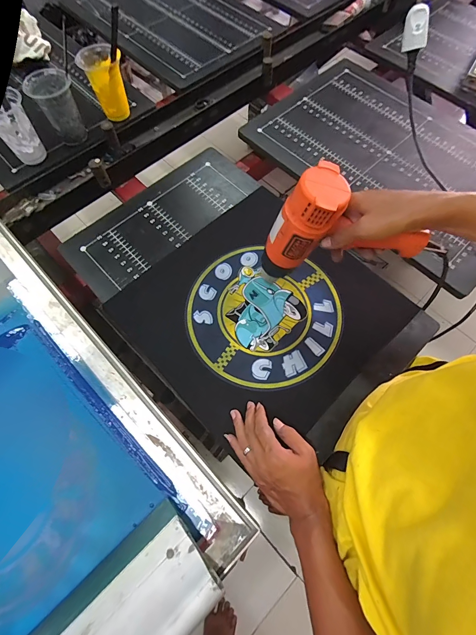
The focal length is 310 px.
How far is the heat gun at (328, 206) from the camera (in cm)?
40.5
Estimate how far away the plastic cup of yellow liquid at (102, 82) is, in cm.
68.0
